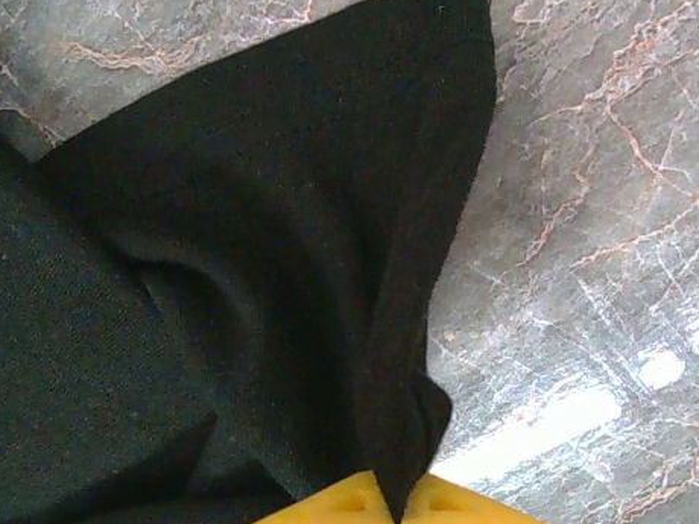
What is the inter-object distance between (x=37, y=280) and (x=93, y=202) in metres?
0.022

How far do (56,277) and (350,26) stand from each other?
0.277 feet

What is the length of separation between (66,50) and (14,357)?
72 millimetres

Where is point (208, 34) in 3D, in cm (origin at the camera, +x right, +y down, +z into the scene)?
(-2.9, -4.7, 12.7)

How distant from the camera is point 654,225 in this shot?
0.119m

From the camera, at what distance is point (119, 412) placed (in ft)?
0.478

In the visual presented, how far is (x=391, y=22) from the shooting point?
0.381 ft

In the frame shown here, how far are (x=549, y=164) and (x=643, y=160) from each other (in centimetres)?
1.9

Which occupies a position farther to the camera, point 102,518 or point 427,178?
point 102,518

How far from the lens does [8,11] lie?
13.3cm

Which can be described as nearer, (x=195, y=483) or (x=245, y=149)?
(x=245, y=149)

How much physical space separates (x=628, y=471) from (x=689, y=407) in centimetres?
2.1

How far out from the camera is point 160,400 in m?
0.143

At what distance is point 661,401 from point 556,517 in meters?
0.039

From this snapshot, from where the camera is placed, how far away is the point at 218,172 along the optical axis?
0.130 meters

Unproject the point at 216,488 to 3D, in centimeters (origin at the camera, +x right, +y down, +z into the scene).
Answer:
(-3.3, 5.6, 14.9)

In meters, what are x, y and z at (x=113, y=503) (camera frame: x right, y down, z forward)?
(-0.061, 0.063, 0.157)

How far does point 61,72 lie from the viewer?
0.135 metres

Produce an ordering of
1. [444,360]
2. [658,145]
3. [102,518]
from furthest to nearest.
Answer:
[102,518] > [444,360] > [658,145]

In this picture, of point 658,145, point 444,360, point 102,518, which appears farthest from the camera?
point 102,518

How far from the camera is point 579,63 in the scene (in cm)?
11.4

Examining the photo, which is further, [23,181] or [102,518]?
[102,518]

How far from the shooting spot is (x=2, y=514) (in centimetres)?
16.3
